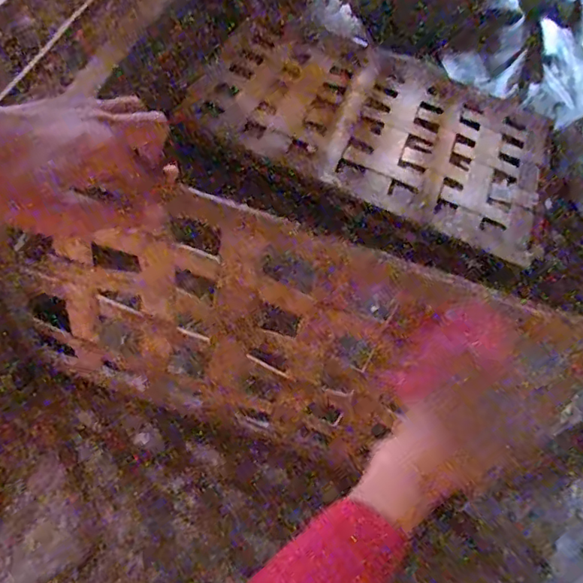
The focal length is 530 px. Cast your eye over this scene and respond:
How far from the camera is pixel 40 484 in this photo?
0.51 metres

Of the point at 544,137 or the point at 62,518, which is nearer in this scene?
the point at 62,518

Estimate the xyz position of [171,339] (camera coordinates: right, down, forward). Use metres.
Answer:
(-0.120, 0.048, 0.535)

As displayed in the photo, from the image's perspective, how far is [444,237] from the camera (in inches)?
25.73

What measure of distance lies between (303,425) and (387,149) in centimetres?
38.2

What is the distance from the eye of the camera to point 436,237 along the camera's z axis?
654 millimetres

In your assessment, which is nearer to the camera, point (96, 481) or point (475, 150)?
point (96, 481)

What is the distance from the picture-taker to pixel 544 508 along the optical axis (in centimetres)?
57.8

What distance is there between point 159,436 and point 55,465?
10.1cm

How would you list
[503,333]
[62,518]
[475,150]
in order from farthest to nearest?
[475,150] → [503,333] → [62,518]

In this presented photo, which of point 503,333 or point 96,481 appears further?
point 503,333

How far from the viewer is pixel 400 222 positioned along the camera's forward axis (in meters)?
0.65

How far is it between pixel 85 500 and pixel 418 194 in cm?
51.8

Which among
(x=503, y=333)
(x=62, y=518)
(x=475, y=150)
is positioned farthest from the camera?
(x=475, y=150)

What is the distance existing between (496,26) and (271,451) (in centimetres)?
82.1

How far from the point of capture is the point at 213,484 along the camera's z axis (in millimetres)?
535

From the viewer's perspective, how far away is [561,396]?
642 millimetres

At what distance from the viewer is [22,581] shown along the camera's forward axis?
480 millimetres

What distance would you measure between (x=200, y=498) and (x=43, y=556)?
148 millimetres

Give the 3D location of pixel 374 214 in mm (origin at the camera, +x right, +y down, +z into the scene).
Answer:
(102, -94, 652)

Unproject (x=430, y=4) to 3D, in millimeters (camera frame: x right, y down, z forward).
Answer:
(233, -482, 894)

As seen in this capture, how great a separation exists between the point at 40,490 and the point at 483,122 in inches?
28.78

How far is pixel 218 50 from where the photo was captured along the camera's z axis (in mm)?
717
